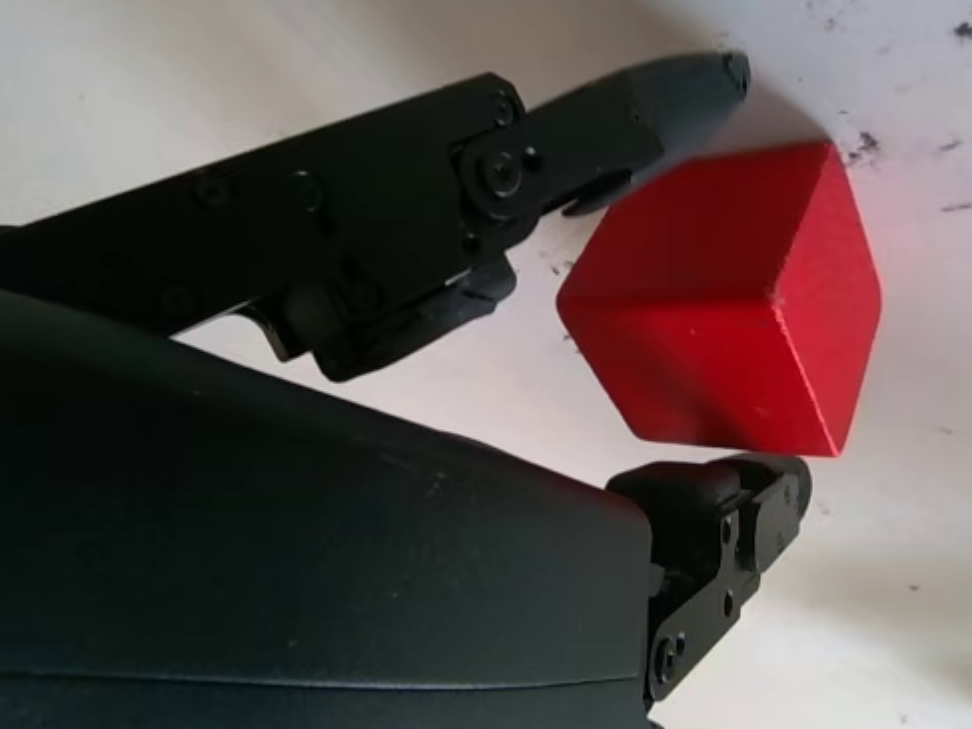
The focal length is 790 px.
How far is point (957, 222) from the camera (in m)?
0.162
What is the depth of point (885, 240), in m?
0.172
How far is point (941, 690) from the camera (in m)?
0.297
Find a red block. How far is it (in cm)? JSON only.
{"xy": [729, 300], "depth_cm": 13.8}
